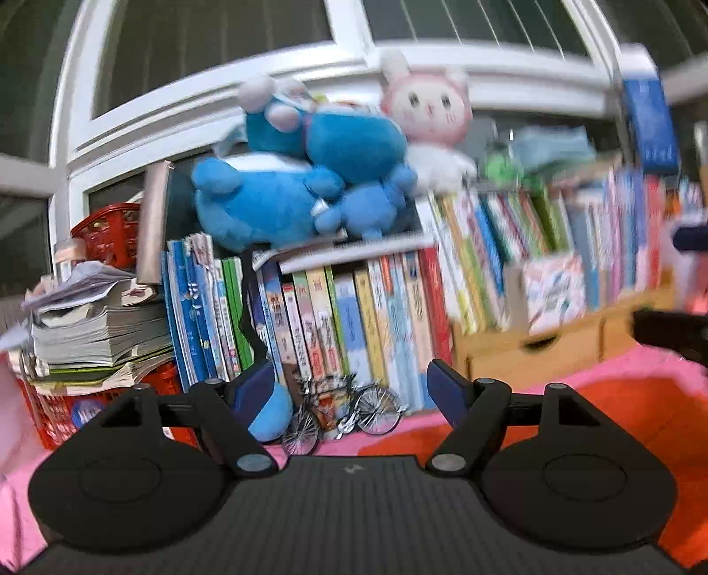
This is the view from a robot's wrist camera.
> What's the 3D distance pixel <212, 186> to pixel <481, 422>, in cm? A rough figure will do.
roughly 36 cm
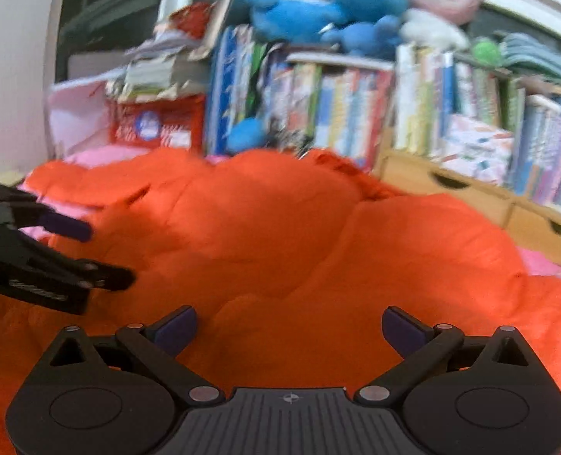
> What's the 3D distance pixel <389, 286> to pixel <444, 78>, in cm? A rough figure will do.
roughly 41 cm
